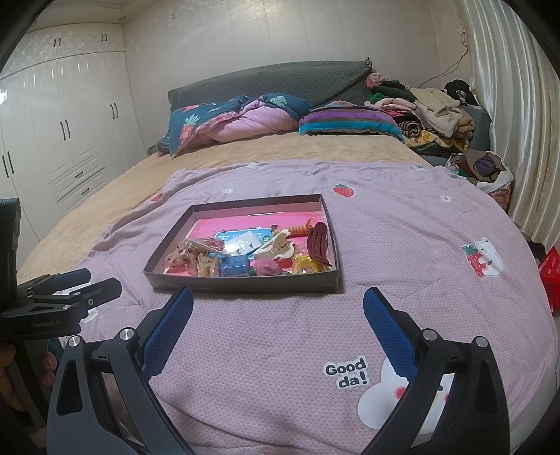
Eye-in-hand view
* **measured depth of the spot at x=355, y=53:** 151 cm.
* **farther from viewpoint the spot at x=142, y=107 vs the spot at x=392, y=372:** The spot at x=142, y=107.
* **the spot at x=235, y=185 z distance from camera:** 61 cm.
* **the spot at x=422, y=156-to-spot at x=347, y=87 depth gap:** 32 cm.
